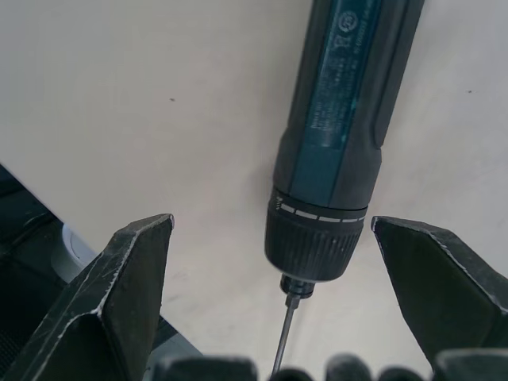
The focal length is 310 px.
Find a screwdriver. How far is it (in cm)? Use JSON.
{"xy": [359, 40], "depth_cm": 9.5}
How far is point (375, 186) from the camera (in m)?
0.13
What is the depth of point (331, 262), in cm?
11.6
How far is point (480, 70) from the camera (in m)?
0.11
